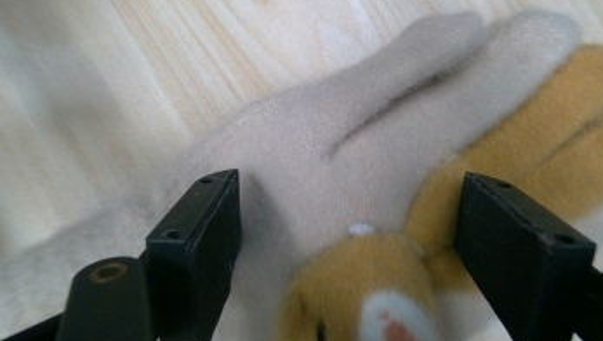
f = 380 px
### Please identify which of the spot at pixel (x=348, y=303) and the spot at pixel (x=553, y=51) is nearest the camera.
The spot at pixel (x=348, y=303).

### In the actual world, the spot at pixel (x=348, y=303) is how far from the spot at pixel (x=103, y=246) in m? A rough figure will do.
0.08 m.

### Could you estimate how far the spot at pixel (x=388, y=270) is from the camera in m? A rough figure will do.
0.08 m.

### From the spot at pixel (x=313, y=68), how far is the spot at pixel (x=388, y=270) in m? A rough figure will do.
0.08 m.

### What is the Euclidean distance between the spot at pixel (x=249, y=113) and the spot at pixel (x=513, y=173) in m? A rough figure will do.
0.07 m.

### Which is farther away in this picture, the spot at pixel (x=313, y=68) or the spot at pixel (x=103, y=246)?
The spot at pixel (x=313, y=68).

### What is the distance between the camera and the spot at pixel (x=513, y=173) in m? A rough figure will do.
0.10 m.

